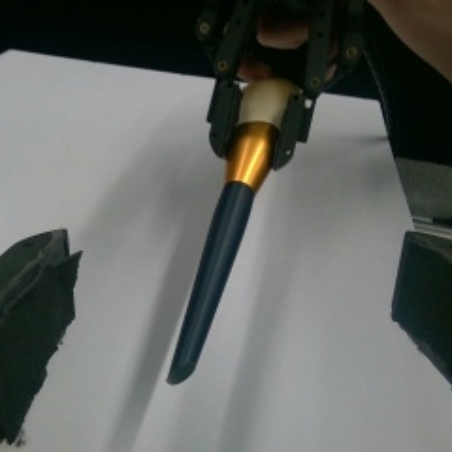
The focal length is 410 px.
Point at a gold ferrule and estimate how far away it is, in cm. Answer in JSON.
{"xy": [255, 138], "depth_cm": 20.6}
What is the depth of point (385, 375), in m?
0.215
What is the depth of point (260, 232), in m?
0.299
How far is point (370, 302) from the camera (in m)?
0.254
